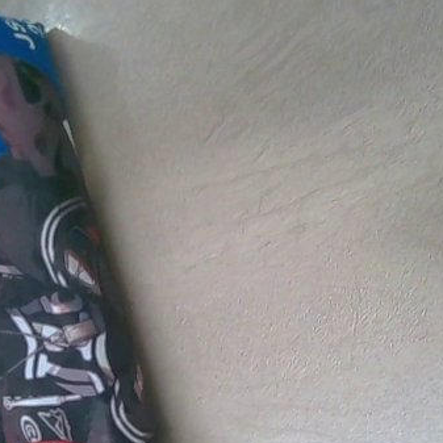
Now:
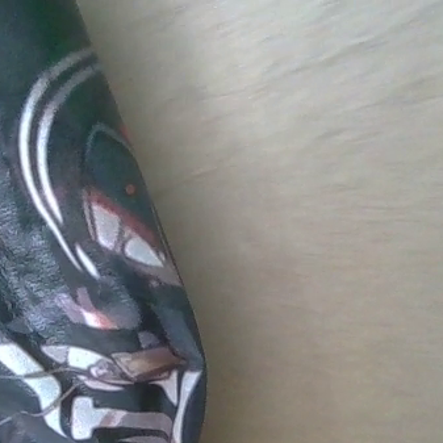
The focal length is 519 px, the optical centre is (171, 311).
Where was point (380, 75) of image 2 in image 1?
[286, 221]
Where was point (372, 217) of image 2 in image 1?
[286, 279]
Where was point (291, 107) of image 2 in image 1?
[251, 230]
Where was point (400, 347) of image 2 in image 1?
[302, 340]
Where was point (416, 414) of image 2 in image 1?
[311, 374]
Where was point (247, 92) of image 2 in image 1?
[232, 223]
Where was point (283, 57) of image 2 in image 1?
[247, 210]
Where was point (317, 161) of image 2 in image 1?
[262, 254]
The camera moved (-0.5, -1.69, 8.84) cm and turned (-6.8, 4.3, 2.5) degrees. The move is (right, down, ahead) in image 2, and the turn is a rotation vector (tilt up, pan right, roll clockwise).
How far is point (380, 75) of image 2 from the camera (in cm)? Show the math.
Same point in image 1: (286, 221)
Lens distortion: small
Corrected for the turn = (286, 221) rotated by (6.8, -4.3, -2.5) degrees = (243, 153)
Shift in x = 243 - 380 = -137 px
Pixels from centre = 243 - 171 = 72 px
Depth = (focal length * move right - pixels from centre * move ahead) / shift = (519 * (-0.5) - 72 * 8.84) / (-137) = (-259.5 - 636.48) / (-137) = -895.98 / (-137) = 6.5 cm
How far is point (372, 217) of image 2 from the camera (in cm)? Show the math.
Same point in image 1: (286, 279)
Lens distortion: small
Corrected for the turn = (286, 279) rotated by (6.8, -4.3, -2.5) degrees = (244, 213)
Shift in x = 244 - 372 = -128 px
Pixels from centre = 244 - 171 = 73 px
Depth = (focal length * move right - pixels from centre * move ahead) / shift = (519 * (-0.5) - 73 * 8.84) / (-128) = (-259.5 - 645.32) / (-128) = -904.82 / (-128) = 7.1 cm
